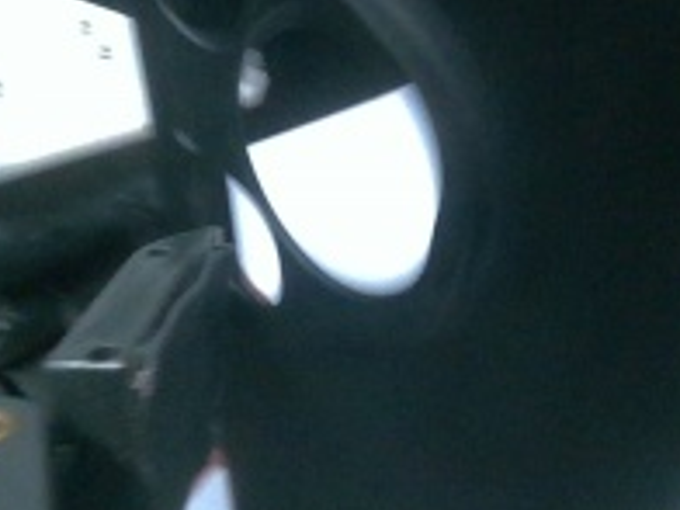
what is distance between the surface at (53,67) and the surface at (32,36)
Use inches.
approx 0.3 in
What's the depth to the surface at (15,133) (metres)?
Depth: 0.132 m.
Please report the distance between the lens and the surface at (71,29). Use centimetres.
About 14.2 cm.
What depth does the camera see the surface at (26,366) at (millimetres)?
Maybe 160 mm.
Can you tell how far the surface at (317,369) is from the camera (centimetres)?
12.4 cm or so.
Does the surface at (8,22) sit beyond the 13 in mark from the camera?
no
